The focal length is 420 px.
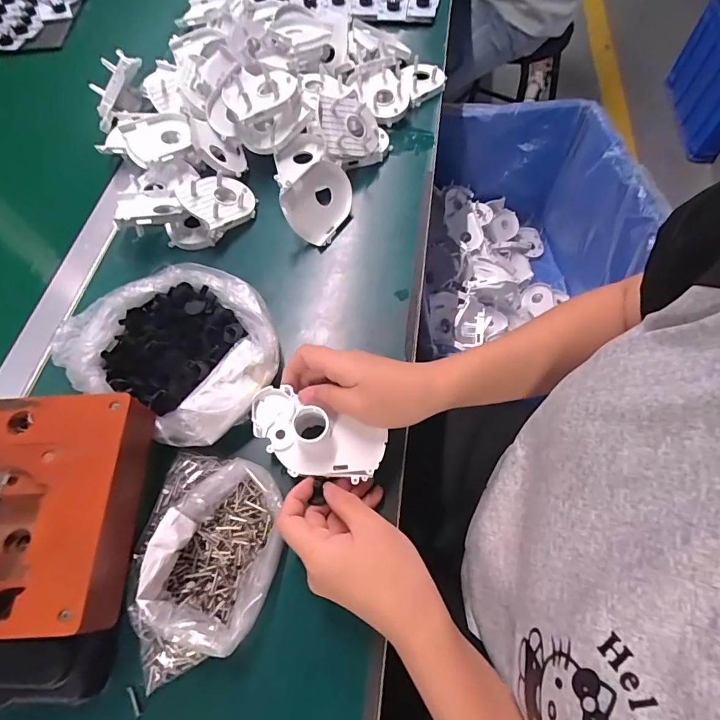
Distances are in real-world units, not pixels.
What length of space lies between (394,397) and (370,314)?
5.51 inches

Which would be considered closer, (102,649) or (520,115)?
(102,649)

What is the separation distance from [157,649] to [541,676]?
24.3 centimetres

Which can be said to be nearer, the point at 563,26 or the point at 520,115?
the point at 520,115

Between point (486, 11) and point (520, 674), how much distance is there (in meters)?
1.219

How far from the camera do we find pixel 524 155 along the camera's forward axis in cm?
84.3

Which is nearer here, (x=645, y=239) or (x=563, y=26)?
(x=645, y=239)

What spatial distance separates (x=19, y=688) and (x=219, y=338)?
272 mm

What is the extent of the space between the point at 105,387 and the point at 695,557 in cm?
40.6

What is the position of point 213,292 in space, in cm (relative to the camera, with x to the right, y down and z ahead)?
(-14.2, -6.6, 41.0)

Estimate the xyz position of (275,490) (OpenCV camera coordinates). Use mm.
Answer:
(-66, 102, 332)

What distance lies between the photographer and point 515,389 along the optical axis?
34.9 centimetres

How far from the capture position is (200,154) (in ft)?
1.501

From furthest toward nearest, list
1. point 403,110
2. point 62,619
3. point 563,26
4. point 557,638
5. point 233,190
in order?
point 563,26 → point 403,110 → point 233,190 → point 62,619 → point 557,638

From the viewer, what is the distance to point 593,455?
0.235 meters

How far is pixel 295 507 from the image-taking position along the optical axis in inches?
11.71

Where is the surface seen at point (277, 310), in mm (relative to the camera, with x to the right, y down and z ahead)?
(-84, -51, 429)

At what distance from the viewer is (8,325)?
989 millimetres

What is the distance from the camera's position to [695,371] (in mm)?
207

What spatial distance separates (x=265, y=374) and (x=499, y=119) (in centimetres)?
71.7

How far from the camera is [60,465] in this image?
288 mm

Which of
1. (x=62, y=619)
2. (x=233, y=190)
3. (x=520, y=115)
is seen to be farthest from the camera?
(x=520, y=115)

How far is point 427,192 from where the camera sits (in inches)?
19.47
